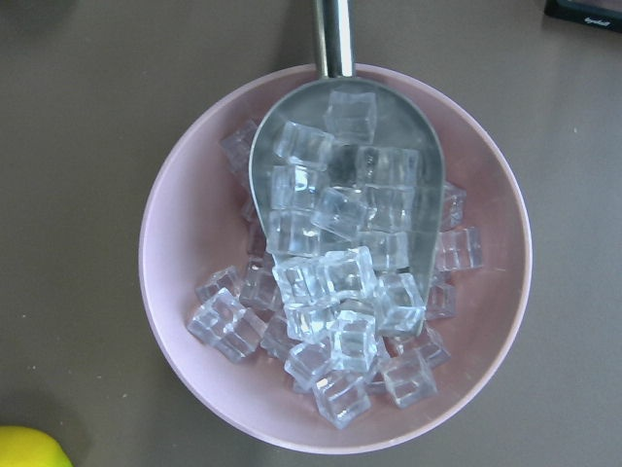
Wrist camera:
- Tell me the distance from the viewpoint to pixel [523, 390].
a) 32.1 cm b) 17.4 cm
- a
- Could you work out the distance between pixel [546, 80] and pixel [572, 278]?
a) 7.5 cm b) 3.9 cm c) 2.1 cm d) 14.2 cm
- d
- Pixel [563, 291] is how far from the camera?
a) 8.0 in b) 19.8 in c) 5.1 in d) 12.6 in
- d
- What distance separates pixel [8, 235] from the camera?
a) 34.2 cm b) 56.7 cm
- a
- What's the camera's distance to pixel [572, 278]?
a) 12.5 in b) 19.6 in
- a
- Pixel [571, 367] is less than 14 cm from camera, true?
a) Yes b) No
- b
